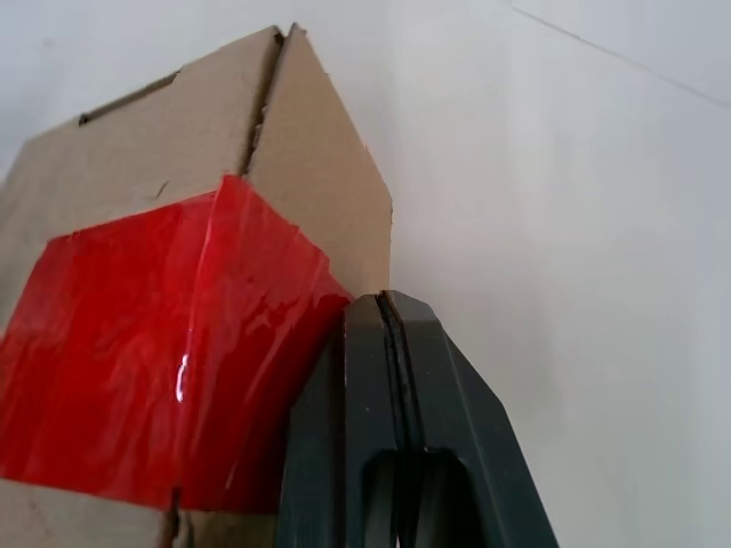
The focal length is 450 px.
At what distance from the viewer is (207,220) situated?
7.2cm

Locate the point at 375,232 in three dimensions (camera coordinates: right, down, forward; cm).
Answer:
(0.5, -1.1, 12.6)

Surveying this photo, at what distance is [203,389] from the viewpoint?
63 millimetres

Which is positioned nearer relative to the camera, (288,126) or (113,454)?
(113,454)

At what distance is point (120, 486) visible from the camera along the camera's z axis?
0.063 m

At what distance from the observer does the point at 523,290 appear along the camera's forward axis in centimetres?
15.4

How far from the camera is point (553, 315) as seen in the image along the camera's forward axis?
148mm

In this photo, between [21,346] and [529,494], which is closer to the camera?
[529,494]

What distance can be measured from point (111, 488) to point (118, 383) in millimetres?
15

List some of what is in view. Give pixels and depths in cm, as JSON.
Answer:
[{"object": "tape", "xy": [147, 376], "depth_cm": 6.6}]

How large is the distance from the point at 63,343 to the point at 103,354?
0.048 feet

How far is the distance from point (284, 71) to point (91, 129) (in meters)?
0.065

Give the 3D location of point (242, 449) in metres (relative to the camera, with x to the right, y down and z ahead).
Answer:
(-0.017, 0.026, 0.067)

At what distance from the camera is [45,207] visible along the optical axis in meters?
0.114

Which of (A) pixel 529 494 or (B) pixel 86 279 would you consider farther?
(B) pixel 86 279

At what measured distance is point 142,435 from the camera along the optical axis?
0.206ft

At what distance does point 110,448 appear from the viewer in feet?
0.214
